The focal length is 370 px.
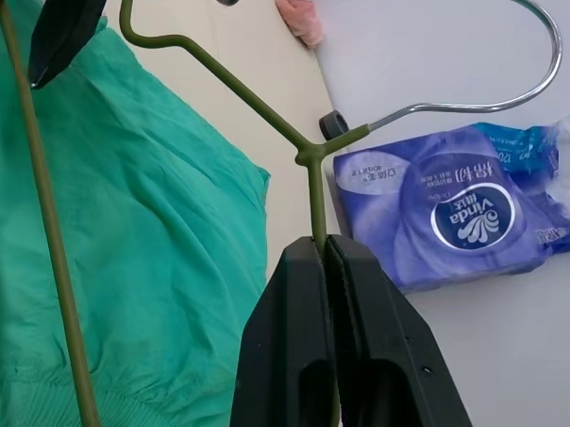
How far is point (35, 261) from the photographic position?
189 mm

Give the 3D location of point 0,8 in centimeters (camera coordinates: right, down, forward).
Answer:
(-15.8, -11.4, 20.3)

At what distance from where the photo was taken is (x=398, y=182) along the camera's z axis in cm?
52.0

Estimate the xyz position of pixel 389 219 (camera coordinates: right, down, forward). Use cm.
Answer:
(14.1, 0.8, 50.7)

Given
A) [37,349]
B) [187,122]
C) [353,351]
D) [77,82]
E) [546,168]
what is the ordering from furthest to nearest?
[546,168], [187,122], [77,82], [37,349], [353,351]

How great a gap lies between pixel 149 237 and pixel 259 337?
206 mm

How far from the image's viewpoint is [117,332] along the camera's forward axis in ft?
0.69

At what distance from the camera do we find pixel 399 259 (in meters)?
0.49

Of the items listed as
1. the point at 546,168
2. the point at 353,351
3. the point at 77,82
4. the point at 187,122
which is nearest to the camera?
the point at 353,351

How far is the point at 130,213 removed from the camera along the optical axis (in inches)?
9.66

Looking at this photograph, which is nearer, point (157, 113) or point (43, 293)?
point (43, 293)

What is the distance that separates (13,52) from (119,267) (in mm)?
133

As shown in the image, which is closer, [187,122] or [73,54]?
[73,54]

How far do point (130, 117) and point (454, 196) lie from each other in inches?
15.93

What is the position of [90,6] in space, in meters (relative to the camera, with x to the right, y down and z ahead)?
(-0.096, -0.102, 0.180)

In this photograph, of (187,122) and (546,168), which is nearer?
(187,122)

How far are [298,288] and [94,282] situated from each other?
18.1 centimetres

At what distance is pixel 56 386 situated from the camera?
7.12 inches

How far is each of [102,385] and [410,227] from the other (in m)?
0.40

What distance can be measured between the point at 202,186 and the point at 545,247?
43.0 centimetres

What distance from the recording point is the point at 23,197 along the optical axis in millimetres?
200

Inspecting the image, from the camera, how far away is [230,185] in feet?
1.21

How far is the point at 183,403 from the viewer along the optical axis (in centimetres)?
22.7
